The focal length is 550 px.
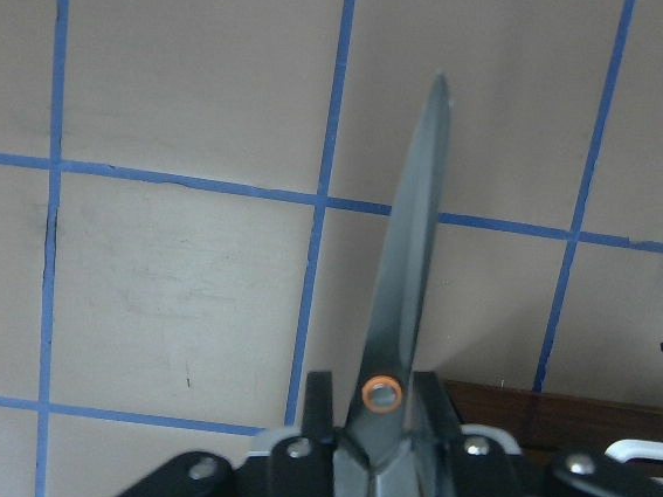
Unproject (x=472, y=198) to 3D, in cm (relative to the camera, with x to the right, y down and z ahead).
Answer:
(13.1, -4.7, 50.6)

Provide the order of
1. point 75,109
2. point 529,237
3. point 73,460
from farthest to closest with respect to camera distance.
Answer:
1. point 73,460
2. point 529,237
3. point 75,109

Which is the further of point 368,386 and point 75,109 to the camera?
point 75,109

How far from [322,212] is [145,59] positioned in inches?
7.98

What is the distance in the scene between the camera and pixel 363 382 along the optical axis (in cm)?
14.4

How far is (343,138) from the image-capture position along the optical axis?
1.613ft

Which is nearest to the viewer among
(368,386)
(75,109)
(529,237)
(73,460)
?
(368,386)

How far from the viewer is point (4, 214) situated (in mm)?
498

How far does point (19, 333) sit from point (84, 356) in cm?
6.4

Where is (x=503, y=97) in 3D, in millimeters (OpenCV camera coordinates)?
(154, -135, 488)

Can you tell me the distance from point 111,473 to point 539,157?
0.521 meters

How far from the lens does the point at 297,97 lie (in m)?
0.483

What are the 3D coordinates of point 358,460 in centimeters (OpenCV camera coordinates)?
(0.7, 5.5, 14.1)

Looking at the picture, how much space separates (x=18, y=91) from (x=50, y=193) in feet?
0.298

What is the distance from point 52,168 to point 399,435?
45.5 cm

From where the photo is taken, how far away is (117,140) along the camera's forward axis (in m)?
0.487

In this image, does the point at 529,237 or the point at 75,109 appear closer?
the point at 75,109

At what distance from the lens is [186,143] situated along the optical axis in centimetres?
48.9

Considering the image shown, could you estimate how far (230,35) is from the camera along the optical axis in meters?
0.471

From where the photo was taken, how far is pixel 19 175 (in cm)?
49.1

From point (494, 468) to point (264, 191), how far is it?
1.377 feet

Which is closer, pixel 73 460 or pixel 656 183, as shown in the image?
pixel 656 183

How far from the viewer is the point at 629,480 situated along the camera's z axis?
9.7cm
